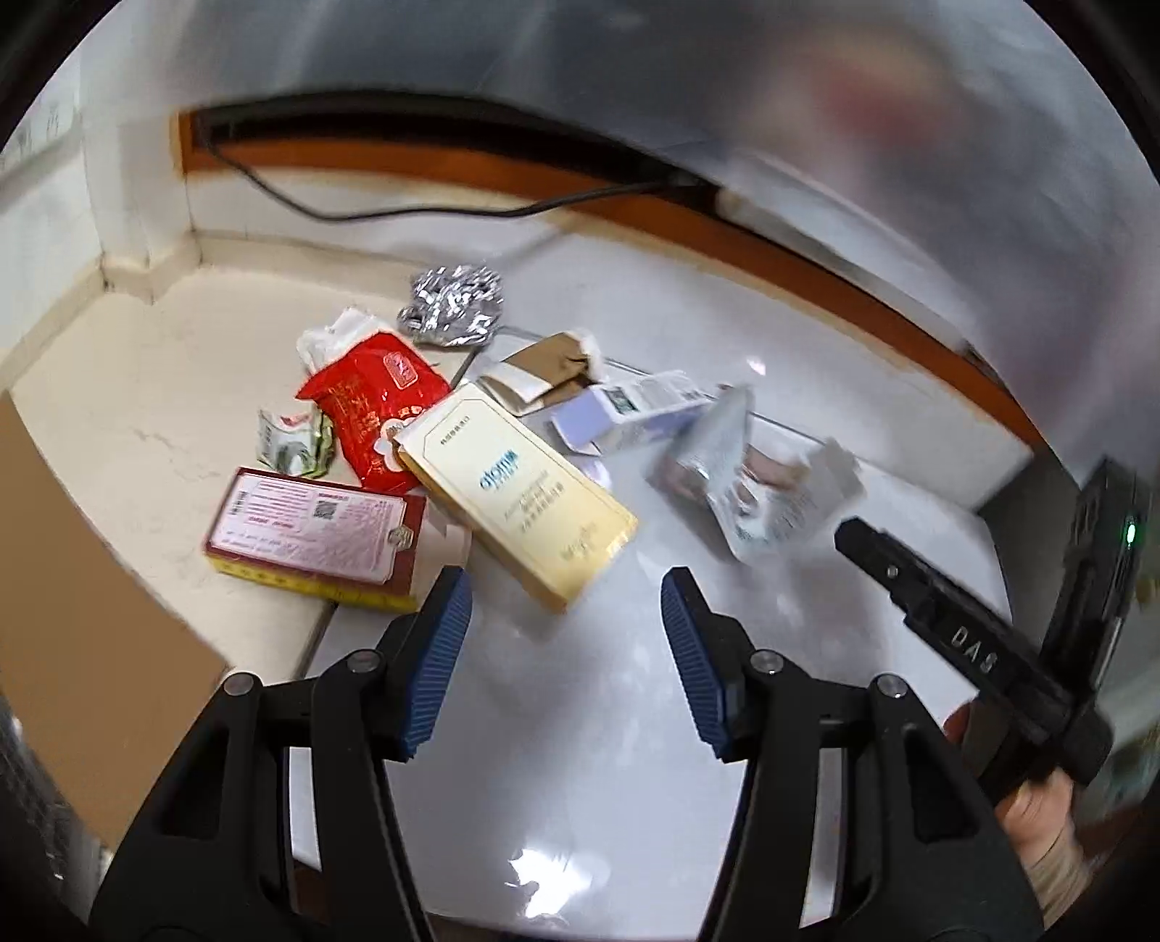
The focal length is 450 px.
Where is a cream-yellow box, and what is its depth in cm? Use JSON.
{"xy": [518, 496], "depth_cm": 21.8}
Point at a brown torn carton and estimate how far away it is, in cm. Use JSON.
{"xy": [544, 369], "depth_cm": 33.4}
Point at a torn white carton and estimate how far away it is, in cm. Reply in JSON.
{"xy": [754, 478], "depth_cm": 34.7}
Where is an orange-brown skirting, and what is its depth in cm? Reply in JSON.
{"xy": [829, 289], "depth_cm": 30.1}
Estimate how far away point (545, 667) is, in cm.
22.5
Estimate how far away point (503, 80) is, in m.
0.202
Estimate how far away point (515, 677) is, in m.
0.218
